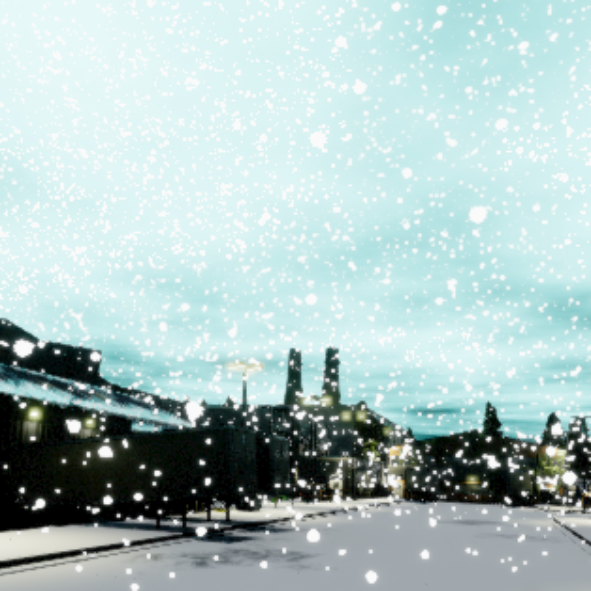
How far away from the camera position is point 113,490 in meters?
23.9

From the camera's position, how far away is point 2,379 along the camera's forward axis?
27.7 metres

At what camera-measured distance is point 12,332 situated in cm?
3352

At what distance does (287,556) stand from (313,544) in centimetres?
384

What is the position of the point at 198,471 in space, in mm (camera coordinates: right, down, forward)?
(-3862, 7099, 22920)

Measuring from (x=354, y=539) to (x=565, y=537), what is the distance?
12.3 m

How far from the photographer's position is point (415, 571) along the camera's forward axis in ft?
53.4

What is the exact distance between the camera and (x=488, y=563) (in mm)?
18371

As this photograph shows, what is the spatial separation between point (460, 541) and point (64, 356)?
1016 inches

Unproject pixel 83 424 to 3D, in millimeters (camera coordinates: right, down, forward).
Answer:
(-13819, 8623, 38075)

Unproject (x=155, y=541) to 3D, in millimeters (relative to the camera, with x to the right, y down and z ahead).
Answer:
(-5057, 8892, 20253)

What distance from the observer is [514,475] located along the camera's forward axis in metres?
67.5

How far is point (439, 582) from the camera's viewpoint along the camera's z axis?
47.5ft

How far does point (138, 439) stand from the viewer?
79.4 ft

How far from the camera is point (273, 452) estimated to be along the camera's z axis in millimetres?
27646
